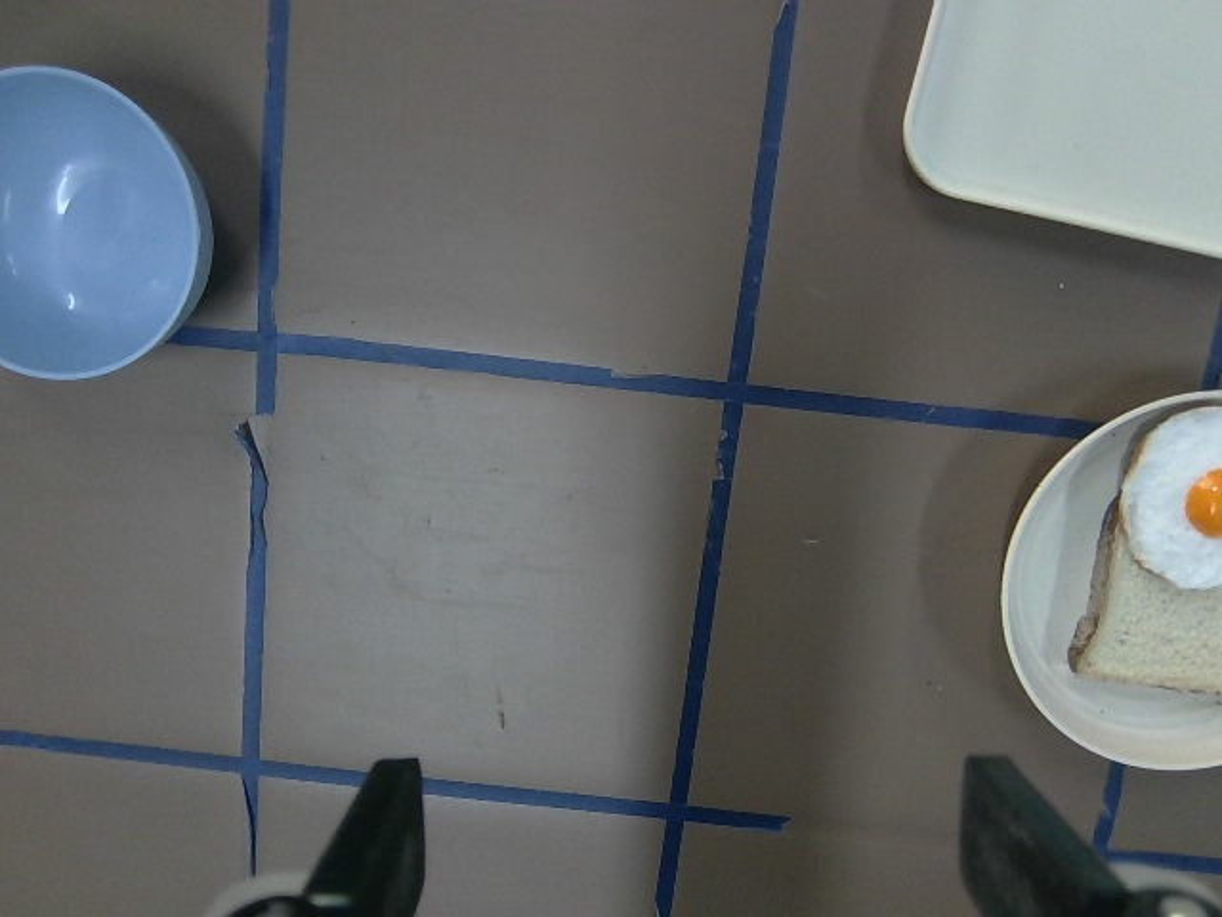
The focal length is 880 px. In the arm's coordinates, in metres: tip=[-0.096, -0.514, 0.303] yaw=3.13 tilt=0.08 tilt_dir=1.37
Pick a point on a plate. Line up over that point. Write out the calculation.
Plate: pixel (1142, 726)
Where the gripper would land: (648, 466)
Error right in the picture ≈ 0.267 m
Error up in the picture ≈ -0.143 m
Picture right, in the arm's axes = (cos(yaw), sin(yaw)) = (cos(3.13), sin(3.13)) = (-1.000, 0.012)
Picture up, in the arm's axes = (-sin(yaw), cos(yaw)) = (-0.012, -1.000)
Move = error right * picture right + error up * picture up = 0.267 * (-1.000, 0.012) + (-0.143) * (-0.012, -1.000) = (-0.265, 0.146) m
Target = tip + move = (-0.096, -0.514) + (-0.265, 0.146) = (-0.361, -0.368) m
Length of the move = sqrt((-0.265)^2 + 0.146^2) = 0.303 m
Already lined up (within 0.02 m)? 0.303 >= 0.02, so no
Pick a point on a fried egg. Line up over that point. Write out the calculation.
Fried egg: pixel (1173, 478)
Where the gripper would land: (648, 466)
Error right in the picture ≈ 0.256 m
Error up in the picture ≈ -0.002 m
Picture right, in the arm's axes = (cos(yaw), sin(yaw)) = (cos(3.13), sin(3.13)) = (-1.000, 0.012)
Picture up, in the arm's axes = (-sin(yaw), cos(yaw)) = (-0.012, -1.000)
Move = error right * picture right + error up * picture up = 0.256 * (-1.000, 0.012) + (-0.002) * (-0.012, -1.000) = (-0.256, 0.005) m
Target = tip + move = (-0.096, -0.514) + (-0.256, 0.005) = (-0.352, -0.509) m
Length of the move = sqrt((-0.256)^2 + 0.005^2) = 0.256 m
Already lined up (within 0.02 m)? 0.256 >= 0.02, so no
